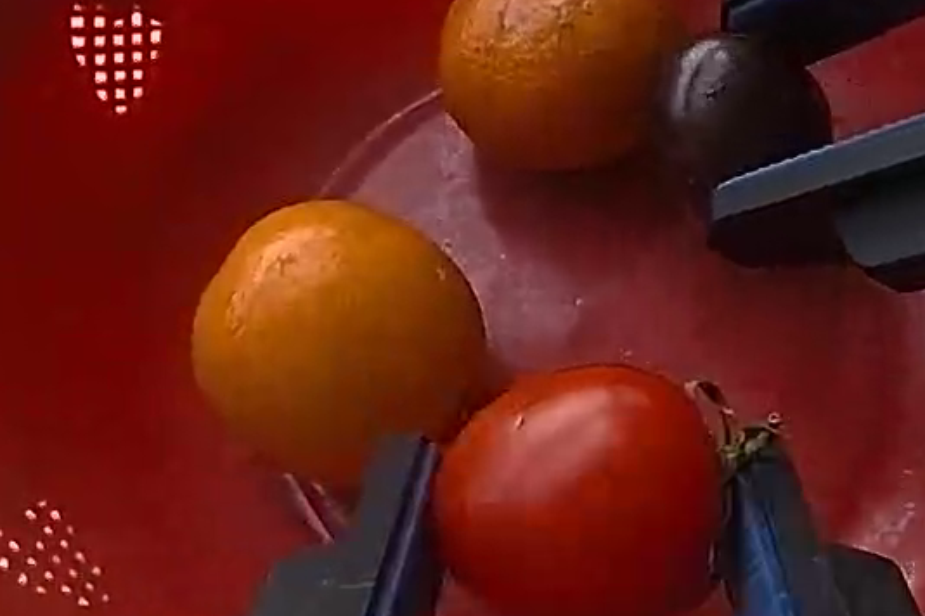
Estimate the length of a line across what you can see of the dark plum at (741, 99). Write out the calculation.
Real span ≈ 2.4 cm
Edges: (662, 135), (806, 71)
Span in pixels = sqrt((806 - 662)^2 + (135 - 71)^2) = 158 px
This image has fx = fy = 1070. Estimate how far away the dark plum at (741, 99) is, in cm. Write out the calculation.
Distance from the camera = focal length * real span / span in pixels = 1070 * 2.4 / 158 = 16.3 cm
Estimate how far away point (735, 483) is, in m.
0.115
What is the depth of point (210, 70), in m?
0.188
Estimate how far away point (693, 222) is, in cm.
18.6
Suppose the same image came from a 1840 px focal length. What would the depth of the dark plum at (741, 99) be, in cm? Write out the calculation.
Distance from the camera = focal length * real span / span in pixels = 1840 * 2.4 / 158 = 27.9 cm
